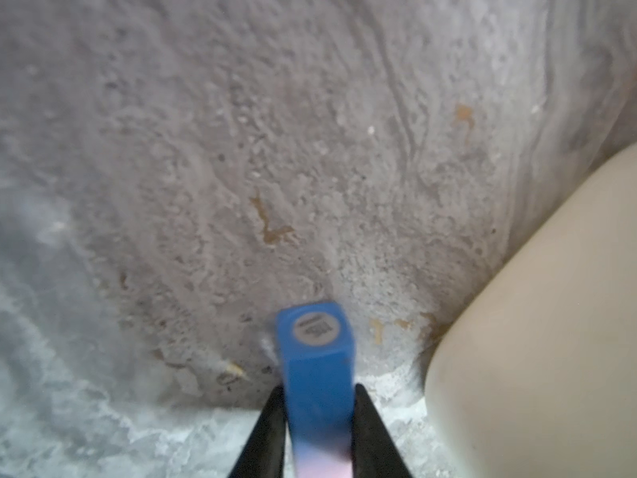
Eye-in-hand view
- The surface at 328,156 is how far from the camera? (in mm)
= 68
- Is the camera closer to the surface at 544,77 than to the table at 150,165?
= No
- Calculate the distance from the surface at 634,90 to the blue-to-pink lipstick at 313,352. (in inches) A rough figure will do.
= 5
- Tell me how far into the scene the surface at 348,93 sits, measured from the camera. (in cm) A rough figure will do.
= 6
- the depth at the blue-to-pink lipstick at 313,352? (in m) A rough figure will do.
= 0.07
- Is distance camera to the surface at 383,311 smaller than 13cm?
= Yes
